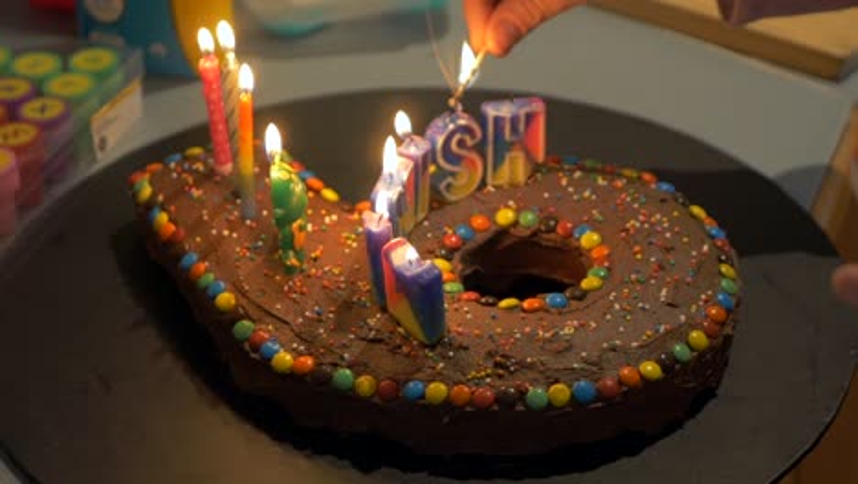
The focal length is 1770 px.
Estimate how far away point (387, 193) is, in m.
1.068
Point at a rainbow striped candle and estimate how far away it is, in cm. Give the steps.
Position in the image: (413, 292)
Endpoints: (393, 241), (433, 343)
Span in pixels = sqrt((433 - 393)^2 + (343 - 241)^2) = 110 px
Actual span: about 6.3 cm
Depth = focal length * actual span / span in pixels = 1770 * 6.3 / 110 = 101.4 cm
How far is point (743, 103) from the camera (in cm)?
136.9
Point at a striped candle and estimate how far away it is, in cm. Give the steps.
Position in the image: (230, 81)
Endpoints: (224, 21), (235, 158)
Span in pixels = sqrt((235 - 224)^2 + (158 - 21)^2) = 137 px
Actual span: about 8.6 cm
Depth = focal length * actual span / span in pixels = 1770 * 8.6 / 137 = 111.1 cm
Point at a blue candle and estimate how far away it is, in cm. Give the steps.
Position in the image: (376, 244)
Endpoints: (378, 195), (382, 307)
Span in pixels = sqrt((382 - 378)^2 + (307 - 195)^2) = 112 px
Actual span: about 6.5 cm
Depth = focal length * actual span / span in pixels = 1770 * 6.5 / 112 = 102.7 cm
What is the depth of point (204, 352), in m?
1.084
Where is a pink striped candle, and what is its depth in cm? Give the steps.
Position in the image: (215, 103)
Endpoints: (202, 28), (226, 175)
Span in pixels = sqrt((226 - 202)^2 + (175 - 28)^2) = 149 px
Actual span: about 9.4 cm
Depth = focal length * actual span / span in pixels = 1770 * 9.4 / 149 = 111.7 cm
